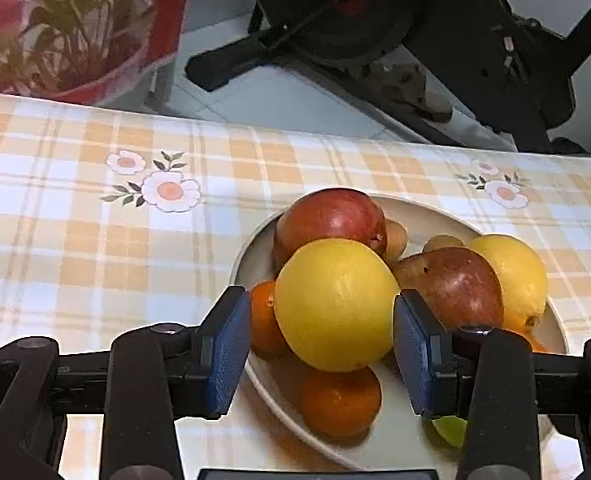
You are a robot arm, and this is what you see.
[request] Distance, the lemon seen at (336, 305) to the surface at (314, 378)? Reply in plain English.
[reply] roughly 1.8 inches
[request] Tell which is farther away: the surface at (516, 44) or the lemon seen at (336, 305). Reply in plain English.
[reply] The surface at (516, 44) lies farther out.
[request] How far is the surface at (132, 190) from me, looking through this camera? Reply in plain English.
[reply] The surface at (132, 190) sits about 14.9 inches away.
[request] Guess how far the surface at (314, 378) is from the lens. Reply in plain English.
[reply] I'd estimate 10.9 inches.
